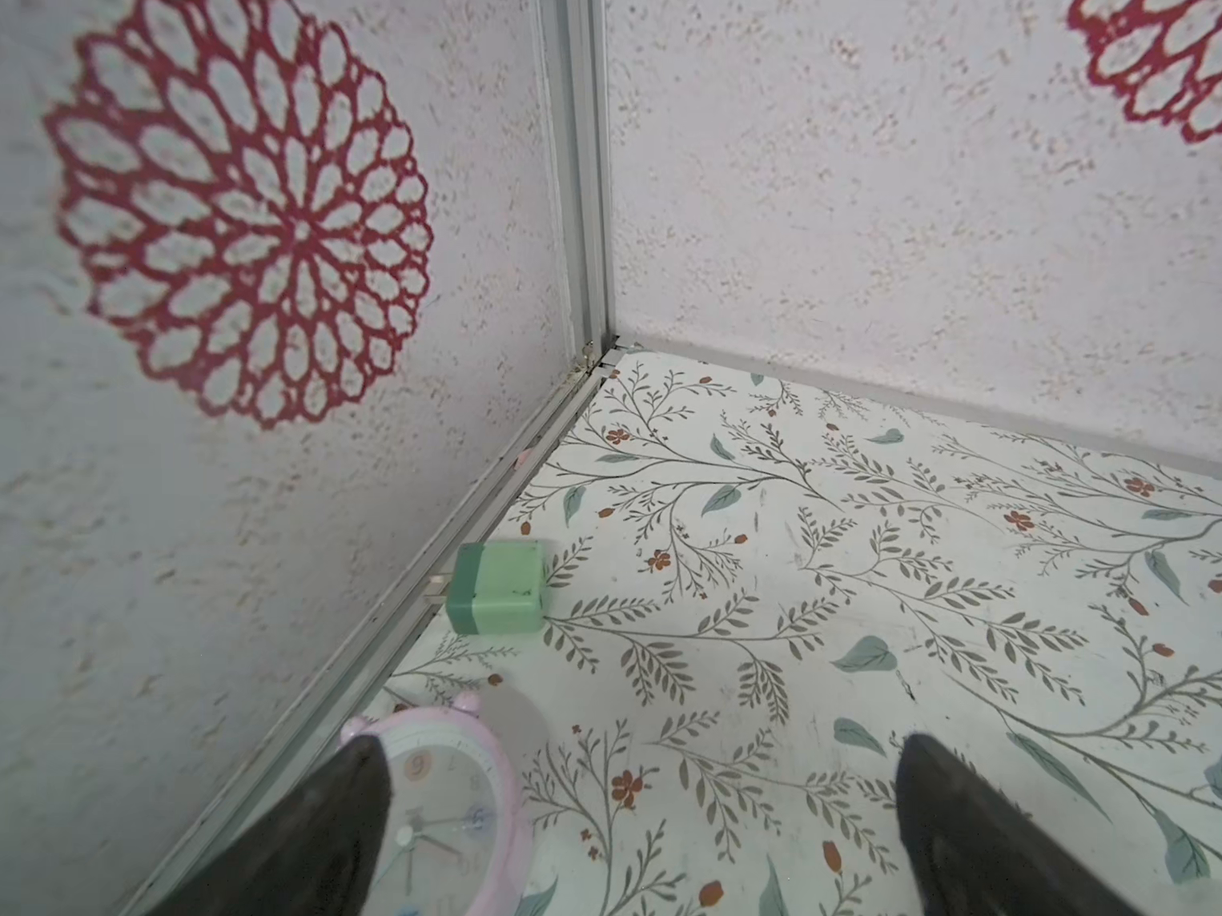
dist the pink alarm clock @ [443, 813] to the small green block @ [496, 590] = 92 millimetres
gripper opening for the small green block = 50 millimetres
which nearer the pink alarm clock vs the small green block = The pink alarm clock
